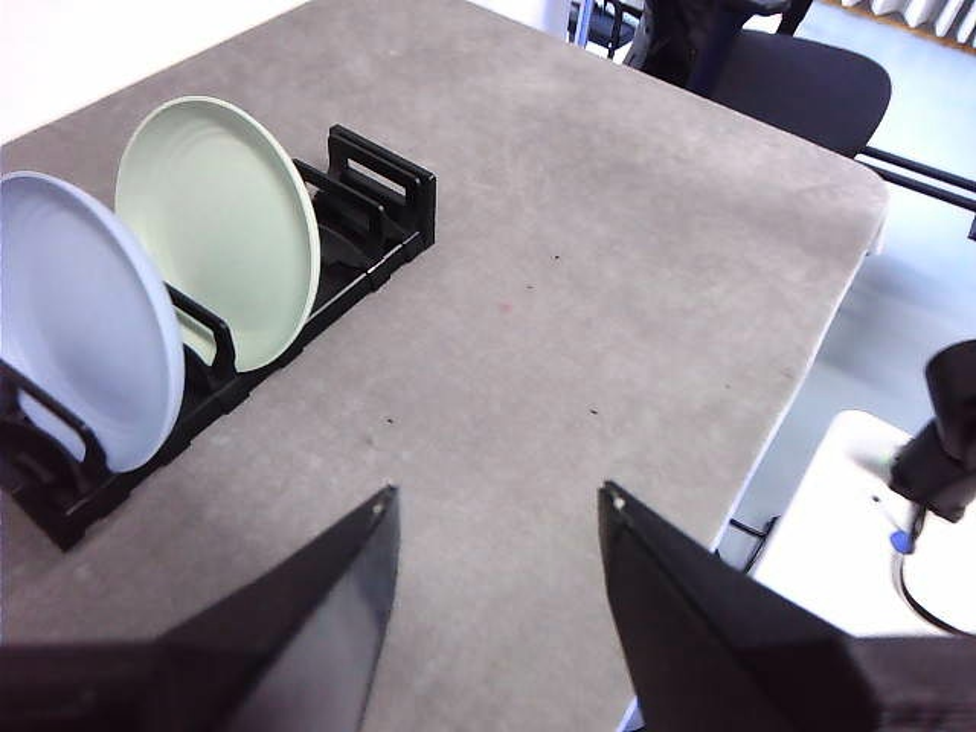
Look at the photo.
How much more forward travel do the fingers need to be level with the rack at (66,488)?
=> About 29.2 cm
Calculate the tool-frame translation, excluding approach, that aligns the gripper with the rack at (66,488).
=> Left 29.0 cm, then down 16.7 cm
